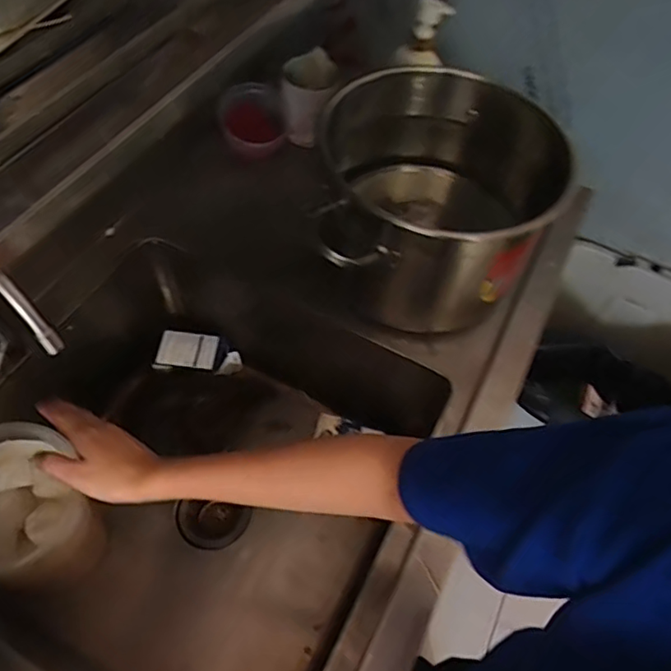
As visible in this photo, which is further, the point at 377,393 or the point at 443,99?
the point at 377,393

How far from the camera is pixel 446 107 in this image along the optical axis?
77.6cm

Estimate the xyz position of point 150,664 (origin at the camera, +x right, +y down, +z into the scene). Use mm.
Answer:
(-258, 458, 781)

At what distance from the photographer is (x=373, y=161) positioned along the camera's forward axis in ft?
2.572

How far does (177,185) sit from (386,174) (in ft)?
0.985

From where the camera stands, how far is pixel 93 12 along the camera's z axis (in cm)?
39.9

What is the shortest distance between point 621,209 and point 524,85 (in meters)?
0.304

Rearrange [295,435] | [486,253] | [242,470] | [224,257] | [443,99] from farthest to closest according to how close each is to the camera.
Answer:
[295,435] > [224,257] > [443,99] > [486,253] > [242,470]

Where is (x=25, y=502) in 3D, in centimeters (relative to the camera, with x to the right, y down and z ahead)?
(-38.2, 20.6, 69.1)

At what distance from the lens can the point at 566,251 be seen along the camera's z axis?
112.0 centimetres

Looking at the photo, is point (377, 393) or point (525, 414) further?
point (525, 414)

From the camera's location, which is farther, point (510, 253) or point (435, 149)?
point (435, 149)

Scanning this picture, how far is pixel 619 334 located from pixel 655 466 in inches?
43.01

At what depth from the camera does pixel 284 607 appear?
84.4 cm

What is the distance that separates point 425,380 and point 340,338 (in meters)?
0.135

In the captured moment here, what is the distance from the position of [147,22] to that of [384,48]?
0.718 meters

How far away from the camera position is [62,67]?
1.199 feet

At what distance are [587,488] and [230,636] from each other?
0.743m

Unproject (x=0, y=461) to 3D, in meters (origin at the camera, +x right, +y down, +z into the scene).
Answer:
(-0.404, 0.152, 0.675)

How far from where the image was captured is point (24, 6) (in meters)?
0.377

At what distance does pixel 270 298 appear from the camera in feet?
2.768

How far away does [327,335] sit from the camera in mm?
816

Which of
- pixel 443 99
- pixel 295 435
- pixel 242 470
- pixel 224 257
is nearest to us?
pixel 242 470
